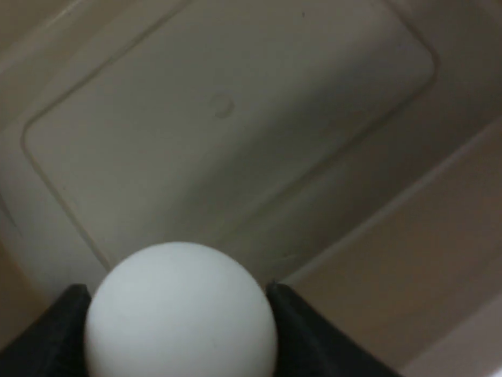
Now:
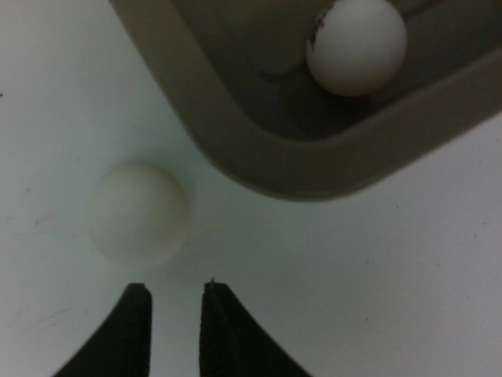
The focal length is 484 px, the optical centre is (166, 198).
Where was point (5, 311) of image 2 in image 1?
out of view
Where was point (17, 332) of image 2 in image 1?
out of view
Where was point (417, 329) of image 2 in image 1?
out of view
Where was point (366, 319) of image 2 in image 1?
out of view
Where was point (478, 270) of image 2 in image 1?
out of view
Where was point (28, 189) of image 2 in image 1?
out of view
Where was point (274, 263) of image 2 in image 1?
out of view
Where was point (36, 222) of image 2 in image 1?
out of view
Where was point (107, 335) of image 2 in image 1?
on the gripper
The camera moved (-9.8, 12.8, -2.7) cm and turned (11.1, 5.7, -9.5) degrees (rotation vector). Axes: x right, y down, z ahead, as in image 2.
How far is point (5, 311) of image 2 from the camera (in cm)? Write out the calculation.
Match in image 1: out of view, so can't triangulate
Estimated depth ≈ 19.5 cm
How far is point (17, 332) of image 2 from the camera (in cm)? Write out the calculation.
Match in image 1: out of view, so can't triangulate
Estimated depth ≈ 19.3 cm
